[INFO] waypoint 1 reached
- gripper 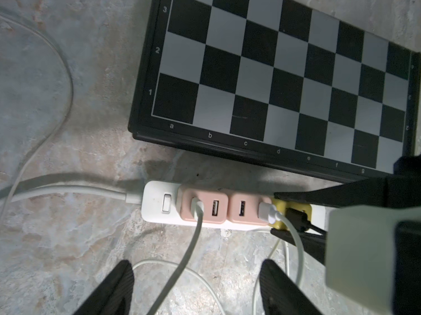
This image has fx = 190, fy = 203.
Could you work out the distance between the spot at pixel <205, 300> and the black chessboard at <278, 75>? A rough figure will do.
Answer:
About 260 millimetres.
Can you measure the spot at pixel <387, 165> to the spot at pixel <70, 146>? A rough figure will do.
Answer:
About 380 millimetres.
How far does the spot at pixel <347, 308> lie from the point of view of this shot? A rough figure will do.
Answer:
About 274 millimetres.
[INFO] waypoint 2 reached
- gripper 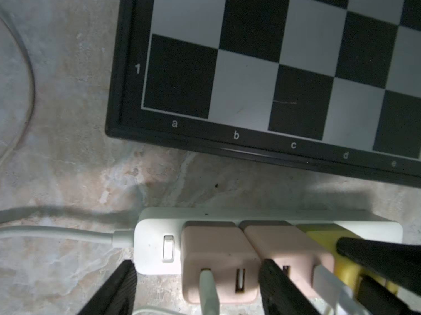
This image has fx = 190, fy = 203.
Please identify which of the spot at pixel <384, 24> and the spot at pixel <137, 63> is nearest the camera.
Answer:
The spot at pixel <137, 63>.
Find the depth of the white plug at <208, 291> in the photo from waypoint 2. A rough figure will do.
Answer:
About 81 millimetres.
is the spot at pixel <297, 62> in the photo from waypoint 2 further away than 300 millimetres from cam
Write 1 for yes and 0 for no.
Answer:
0
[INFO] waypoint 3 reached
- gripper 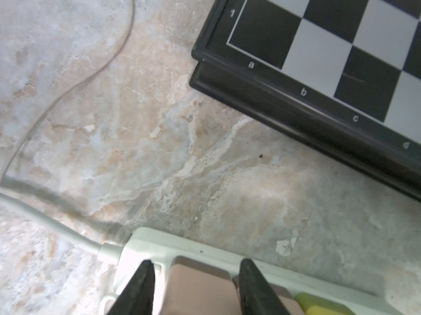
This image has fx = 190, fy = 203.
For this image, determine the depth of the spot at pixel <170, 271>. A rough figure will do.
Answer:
About 101 millimetres.
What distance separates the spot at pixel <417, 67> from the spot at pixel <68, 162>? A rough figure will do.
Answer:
About 261 millimetres.
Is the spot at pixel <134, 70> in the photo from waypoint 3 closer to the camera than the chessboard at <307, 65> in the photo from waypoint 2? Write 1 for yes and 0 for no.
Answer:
0
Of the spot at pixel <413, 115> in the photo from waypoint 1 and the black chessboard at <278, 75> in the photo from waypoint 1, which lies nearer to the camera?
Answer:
The black chessboard at <278, 75> in the photo from waypoint 1.
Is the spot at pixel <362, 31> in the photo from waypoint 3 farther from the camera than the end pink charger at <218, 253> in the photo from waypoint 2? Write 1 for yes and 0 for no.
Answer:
1
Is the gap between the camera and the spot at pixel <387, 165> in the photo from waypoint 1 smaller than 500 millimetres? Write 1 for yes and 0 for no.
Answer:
1
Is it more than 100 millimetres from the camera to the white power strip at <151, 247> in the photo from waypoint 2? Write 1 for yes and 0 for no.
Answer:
1
